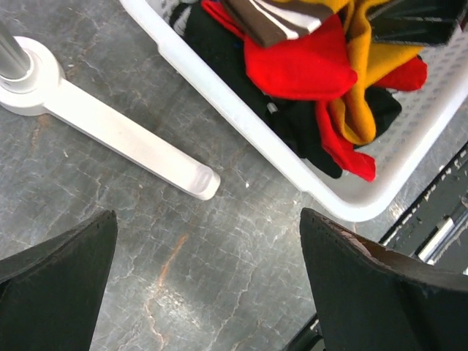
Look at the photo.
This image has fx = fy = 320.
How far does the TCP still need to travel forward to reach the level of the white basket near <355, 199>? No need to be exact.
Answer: approximately 58 millimetres
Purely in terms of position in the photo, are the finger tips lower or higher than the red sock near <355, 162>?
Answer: lower
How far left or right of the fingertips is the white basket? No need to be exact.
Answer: 113 millimetres right
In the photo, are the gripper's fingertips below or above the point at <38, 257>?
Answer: above
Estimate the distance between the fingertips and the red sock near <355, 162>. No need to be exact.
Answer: approximately 147 millimetres
